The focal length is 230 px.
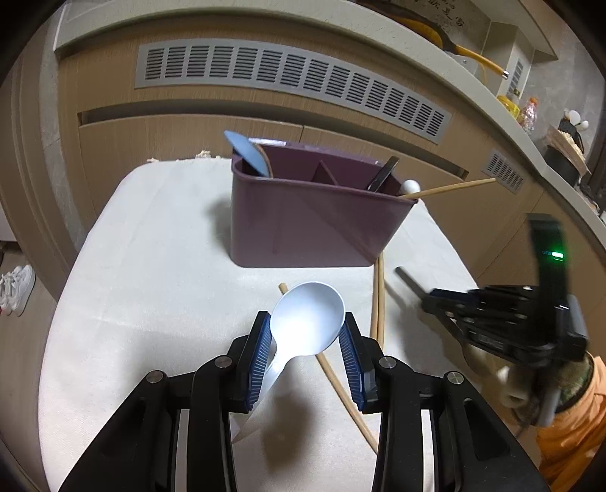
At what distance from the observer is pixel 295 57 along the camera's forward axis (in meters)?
0.258

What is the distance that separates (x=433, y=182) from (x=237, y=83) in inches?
18.36

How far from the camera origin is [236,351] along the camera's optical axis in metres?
0.086

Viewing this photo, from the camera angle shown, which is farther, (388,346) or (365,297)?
(365,297)

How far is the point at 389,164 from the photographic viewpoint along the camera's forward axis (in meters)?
0.258

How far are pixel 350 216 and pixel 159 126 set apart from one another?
34.7 cm

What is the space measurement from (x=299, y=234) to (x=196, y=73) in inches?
11.98

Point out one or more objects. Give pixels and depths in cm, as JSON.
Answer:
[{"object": "pale blue-white spoon", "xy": [308, 309], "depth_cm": 12.3}, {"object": "purple divided organizer", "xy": [314, 223], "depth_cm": 20.8}, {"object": "vent grille", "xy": [288, 75], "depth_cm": 27.9}, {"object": "blue spoon", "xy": [246, 152], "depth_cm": 18.0}]

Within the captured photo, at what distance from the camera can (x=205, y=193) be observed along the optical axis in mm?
300

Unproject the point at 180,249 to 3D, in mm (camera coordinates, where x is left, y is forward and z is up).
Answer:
(131, 225, 6)

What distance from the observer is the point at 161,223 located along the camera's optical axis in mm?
241

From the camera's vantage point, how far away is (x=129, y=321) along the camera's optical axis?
155 mm

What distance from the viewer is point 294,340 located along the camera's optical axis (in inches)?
4.63

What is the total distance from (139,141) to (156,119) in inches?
2.15

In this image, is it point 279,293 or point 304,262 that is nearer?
point 279,293

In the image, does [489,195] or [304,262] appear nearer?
[304,262]

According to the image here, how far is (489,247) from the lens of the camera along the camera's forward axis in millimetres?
735

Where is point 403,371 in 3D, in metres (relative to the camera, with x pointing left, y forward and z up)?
(-0.035, 0.069, -0.040)
